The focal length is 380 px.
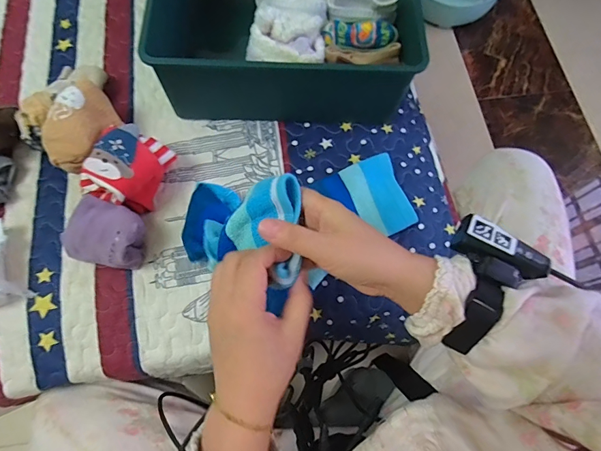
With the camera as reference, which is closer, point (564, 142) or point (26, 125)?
point (26, 125)

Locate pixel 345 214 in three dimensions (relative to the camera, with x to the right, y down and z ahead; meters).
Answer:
(0.037, -0.009, 0.316)

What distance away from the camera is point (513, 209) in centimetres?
46.2

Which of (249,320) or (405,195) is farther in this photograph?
(405,195)

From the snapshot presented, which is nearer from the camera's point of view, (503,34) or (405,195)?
(405,195)

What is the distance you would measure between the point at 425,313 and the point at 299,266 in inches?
4.17

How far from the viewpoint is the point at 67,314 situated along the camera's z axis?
42.4 centimetres

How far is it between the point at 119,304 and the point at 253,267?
0.745ft

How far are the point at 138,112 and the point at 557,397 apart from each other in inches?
21.02

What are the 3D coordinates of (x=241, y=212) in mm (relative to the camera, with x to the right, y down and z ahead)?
(-51, -11, 330)

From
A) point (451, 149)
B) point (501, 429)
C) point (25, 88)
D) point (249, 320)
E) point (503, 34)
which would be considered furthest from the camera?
point (503, 34)

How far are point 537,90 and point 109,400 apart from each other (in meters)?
1.244

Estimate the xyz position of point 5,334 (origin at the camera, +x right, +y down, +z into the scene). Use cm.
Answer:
(-32.0, 11.8, 41.6)

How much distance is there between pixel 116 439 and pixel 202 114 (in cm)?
39.0

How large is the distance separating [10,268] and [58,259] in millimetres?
51

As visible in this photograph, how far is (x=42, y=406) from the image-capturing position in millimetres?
442

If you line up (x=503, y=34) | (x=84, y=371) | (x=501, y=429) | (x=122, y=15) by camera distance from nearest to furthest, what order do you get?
(x=501, y=429) < (x=84, y=371) < (x=122, y=15) < (x=503, y=34)

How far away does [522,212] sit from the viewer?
0.458m

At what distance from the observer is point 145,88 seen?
1.685 feet

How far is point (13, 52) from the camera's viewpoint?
1.747 ft

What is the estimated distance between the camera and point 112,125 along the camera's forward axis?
17.42 inches

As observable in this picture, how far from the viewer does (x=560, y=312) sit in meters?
0.280

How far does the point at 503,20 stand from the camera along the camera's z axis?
1.179 metres
